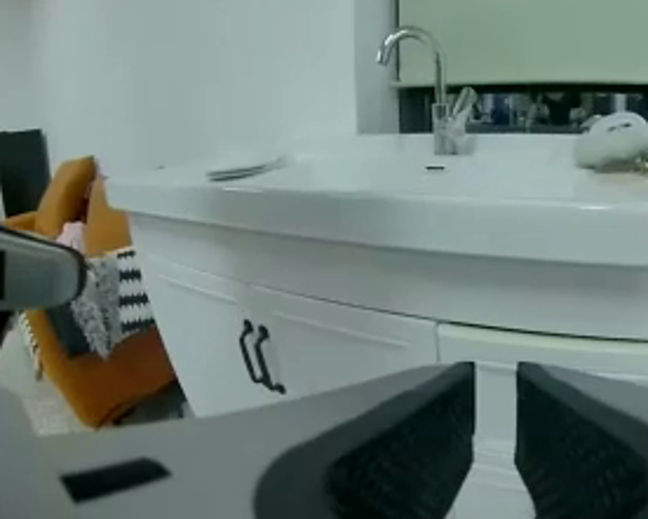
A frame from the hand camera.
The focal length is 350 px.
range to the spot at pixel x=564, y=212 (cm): 21.9
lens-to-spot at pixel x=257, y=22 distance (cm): 99.4
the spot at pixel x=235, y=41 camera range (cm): 107.2
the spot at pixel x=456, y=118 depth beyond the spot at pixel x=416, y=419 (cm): 52.6
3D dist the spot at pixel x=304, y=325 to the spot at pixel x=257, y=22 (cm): 93.5
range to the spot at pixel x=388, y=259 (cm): 38.4
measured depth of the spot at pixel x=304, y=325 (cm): 51.4
